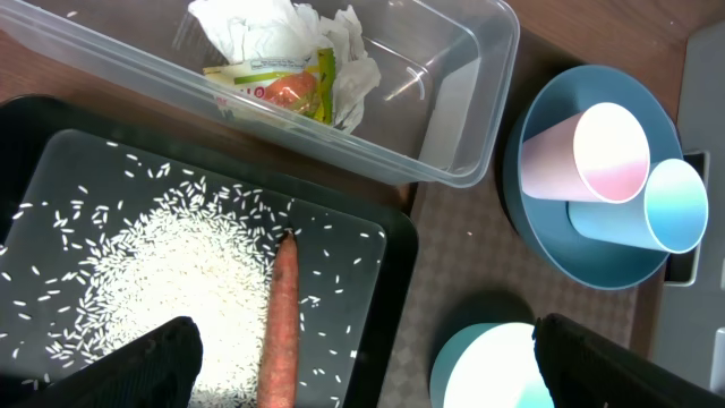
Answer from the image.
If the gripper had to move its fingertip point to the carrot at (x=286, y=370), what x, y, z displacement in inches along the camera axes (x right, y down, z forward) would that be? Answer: (-2.1, 3.2, 6.2)
